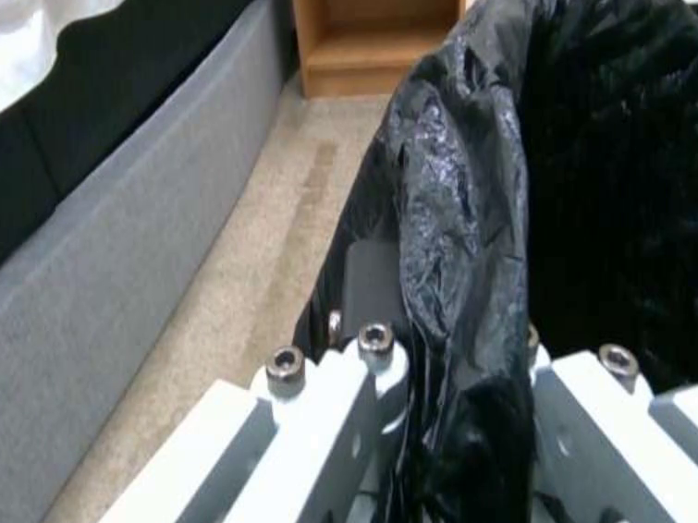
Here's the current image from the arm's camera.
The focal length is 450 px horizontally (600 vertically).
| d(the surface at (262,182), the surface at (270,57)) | 293 mm. |
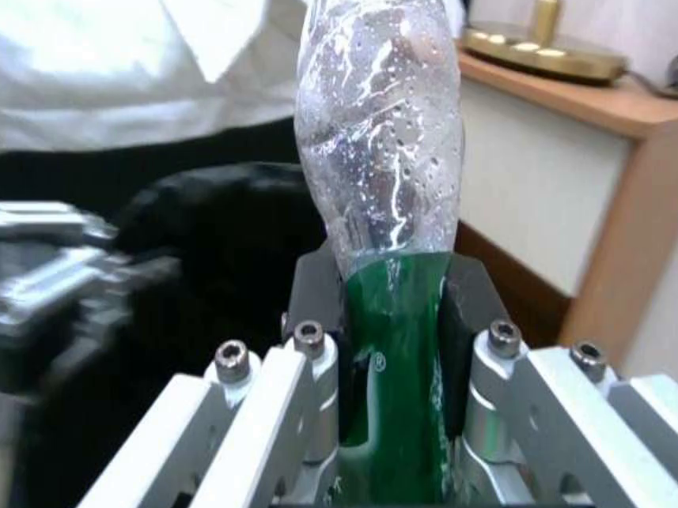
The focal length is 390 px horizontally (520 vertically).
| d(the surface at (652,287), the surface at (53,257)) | 719 mm. |
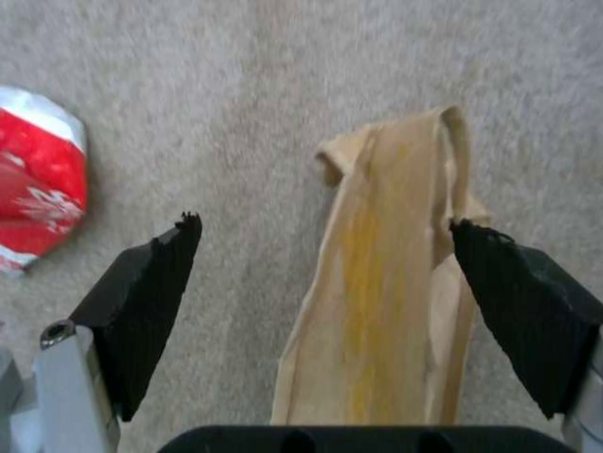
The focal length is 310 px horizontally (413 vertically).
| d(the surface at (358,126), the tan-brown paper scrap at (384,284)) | 90 mm. |
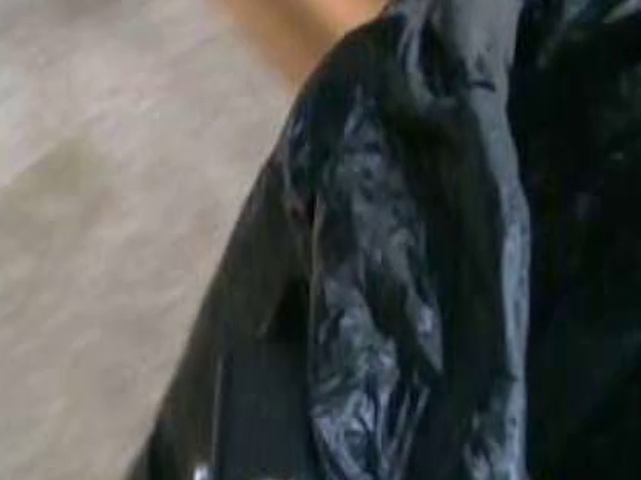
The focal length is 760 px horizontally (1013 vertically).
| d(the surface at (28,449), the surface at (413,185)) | 285 mm. |
